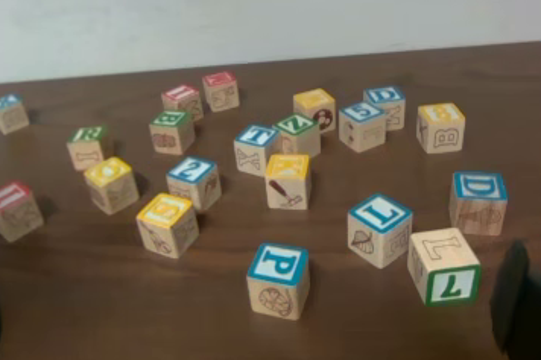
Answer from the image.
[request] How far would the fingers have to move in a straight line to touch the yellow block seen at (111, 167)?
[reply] approx. 31.9 cm
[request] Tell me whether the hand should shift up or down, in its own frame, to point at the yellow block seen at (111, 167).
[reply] down
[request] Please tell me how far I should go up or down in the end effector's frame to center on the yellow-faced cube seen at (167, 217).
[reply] down by 11.6 cm
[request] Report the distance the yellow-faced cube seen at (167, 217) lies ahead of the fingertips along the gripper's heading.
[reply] approx. 21.2 cm
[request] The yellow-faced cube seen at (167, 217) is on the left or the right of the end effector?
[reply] left
